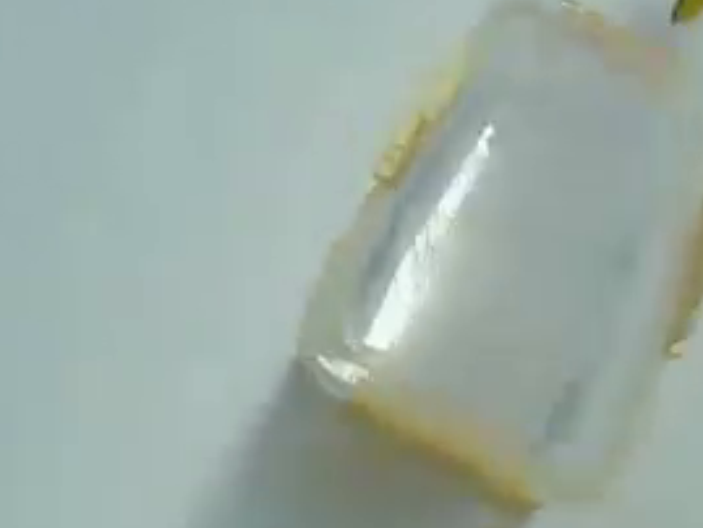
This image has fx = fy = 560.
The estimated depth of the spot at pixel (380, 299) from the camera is 22.3cm.
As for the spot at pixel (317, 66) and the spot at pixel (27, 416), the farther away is the spot at pixel (317, 66).
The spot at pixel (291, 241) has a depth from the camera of 22.9cm.
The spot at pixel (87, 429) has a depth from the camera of 19.6cm.
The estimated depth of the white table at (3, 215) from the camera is 22.5cm.
